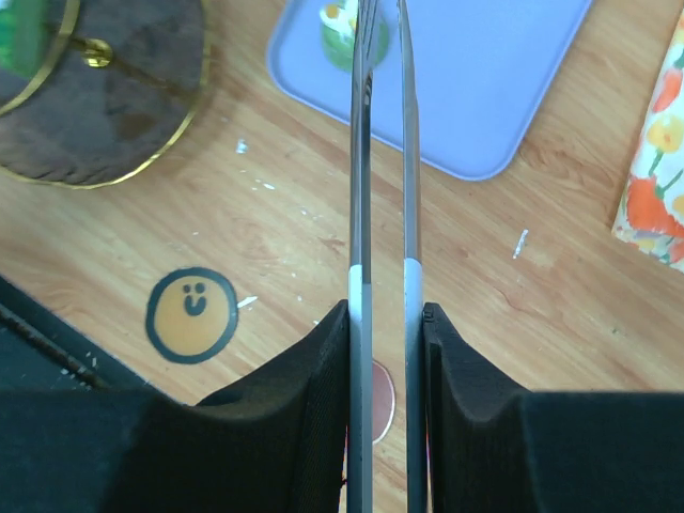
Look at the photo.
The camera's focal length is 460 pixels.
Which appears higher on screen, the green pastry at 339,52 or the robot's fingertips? The green pastry at 339,52.
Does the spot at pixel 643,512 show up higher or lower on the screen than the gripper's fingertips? Lower.
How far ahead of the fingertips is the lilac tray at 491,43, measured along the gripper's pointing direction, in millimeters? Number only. 292
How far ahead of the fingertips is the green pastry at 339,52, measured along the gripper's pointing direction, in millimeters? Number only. 272
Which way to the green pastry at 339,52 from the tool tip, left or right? left
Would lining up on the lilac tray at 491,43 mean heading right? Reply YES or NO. YES.
